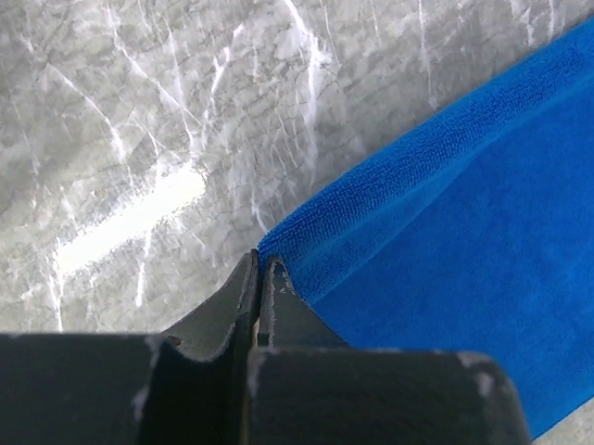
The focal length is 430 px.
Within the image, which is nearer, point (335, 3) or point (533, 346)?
point (335, 3)

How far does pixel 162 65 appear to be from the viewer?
0.231 m

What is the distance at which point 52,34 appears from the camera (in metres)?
0.221

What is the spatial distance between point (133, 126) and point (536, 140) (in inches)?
9.41

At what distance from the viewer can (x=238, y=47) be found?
0.236 meters

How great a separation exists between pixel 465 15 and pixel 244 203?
0.174 m

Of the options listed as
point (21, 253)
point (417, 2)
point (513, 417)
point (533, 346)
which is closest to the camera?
point (513, 417)

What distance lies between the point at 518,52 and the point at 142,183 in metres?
0.239

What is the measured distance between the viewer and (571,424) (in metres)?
0.289

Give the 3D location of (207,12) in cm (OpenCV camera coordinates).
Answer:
(-5.0, -11.7, 23.2)

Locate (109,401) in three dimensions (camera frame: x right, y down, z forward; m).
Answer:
(-0.014, 0.013, 0.031)

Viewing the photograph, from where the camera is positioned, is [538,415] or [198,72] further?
[538,415]

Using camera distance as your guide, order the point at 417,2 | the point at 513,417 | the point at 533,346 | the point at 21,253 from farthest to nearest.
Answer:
the point at 533,346 > the point at 417,2 > the point at 21,253 > the point at 513,417

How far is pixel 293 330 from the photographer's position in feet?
0.273

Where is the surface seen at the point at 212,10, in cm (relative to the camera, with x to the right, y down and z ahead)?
(-4.7, -11.9, 23.2)

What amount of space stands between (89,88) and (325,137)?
0.439ft

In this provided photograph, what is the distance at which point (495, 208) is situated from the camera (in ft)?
0.855

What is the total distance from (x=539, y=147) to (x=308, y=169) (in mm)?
142

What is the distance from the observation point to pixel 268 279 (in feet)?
0.392

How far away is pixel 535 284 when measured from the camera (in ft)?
0.883

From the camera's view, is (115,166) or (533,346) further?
(533,346)

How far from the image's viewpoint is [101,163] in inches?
9.06

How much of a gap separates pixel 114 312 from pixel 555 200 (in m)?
0.273
